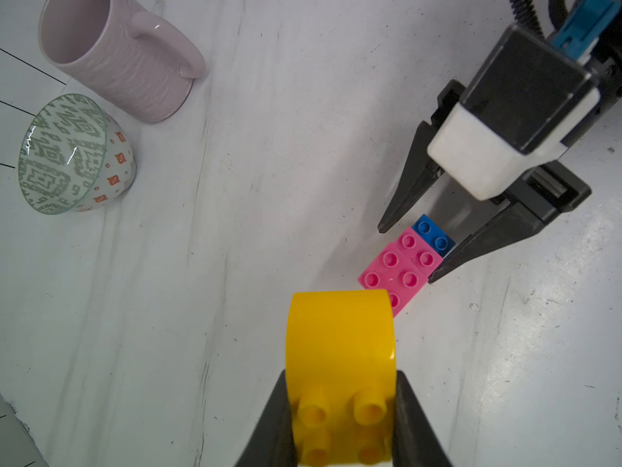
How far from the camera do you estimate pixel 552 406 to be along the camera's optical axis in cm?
17.1

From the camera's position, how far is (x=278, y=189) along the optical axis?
26.6cm

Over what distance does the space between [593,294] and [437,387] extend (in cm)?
13.7

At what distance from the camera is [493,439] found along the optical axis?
0.182 meters

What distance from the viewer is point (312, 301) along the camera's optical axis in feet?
0.265

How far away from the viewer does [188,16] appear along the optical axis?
0.329 meters

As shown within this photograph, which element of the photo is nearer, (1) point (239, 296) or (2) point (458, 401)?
(2) point (458, 401)

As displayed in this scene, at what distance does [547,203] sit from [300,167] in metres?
0.197

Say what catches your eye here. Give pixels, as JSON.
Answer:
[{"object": "rounded yellow brick", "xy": [340, 335]}]

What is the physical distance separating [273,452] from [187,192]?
0.281m

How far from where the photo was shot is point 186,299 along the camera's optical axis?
0.944ft

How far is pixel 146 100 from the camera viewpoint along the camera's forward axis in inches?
11.96

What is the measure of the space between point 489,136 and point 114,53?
31.4 centimetres

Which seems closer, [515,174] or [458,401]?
[515,174]

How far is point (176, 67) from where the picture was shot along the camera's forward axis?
30.0 centimetres

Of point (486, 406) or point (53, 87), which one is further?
point (53, 87)

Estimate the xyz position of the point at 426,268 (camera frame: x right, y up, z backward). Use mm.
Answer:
(83, -23, -175)

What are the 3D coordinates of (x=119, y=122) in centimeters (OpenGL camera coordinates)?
(-22.0, 12.2, -34.5)
